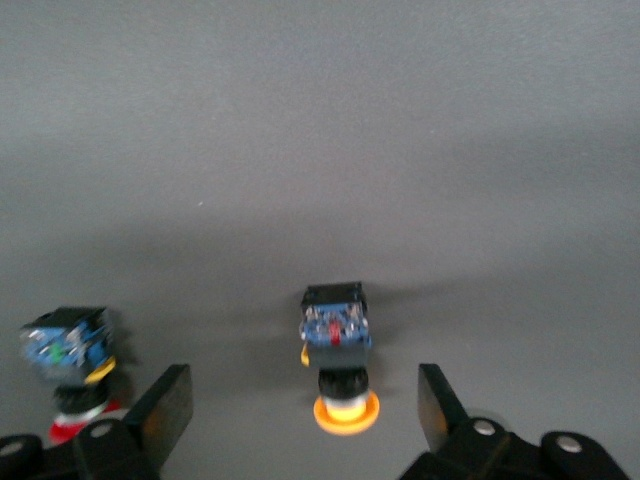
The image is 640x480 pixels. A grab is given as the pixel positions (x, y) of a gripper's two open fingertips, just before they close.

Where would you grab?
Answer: [[289, 351], [389, 344]]

